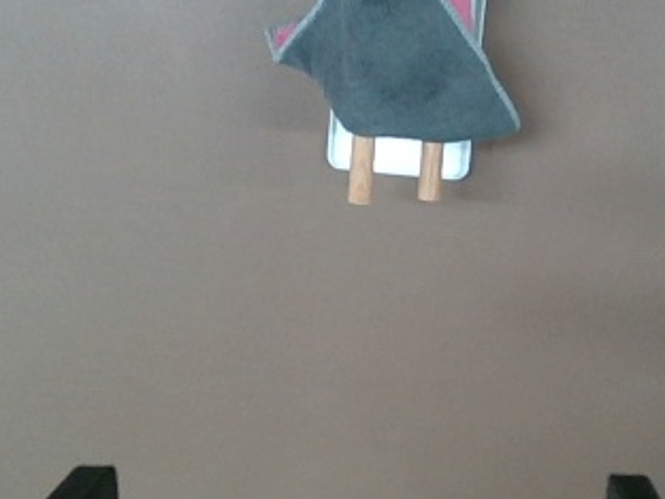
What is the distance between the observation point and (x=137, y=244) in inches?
26.32

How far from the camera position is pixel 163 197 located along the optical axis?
656 mm

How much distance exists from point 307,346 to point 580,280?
22.0cm

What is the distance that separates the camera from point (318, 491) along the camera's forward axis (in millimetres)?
698

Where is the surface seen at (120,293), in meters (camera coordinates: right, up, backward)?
(-0.167, -0.034, -0.681)

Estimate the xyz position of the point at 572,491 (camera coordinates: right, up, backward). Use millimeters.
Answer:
(195, -196, -664)

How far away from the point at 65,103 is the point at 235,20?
0.487 ft

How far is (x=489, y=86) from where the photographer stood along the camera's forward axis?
497 mm

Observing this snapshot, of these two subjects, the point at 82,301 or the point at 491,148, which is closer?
the point at 491,148

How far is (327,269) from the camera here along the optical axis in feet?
2.133

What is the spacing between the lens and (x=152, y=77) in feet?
2.081

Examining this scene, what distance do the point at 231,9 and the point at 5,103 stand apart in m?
0.192

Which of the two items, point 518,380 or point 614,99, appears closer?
point 614,99

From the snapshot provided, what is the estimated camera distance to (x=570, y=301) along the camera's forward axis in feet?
2.057

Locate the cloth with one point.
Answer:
(399, 35)

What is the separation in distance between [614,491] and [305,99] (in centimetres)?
50.9

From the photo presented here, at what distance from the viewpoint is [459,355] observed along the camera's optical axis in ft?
2.136

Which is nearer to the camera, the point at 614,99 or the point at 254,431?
the point at 614,99
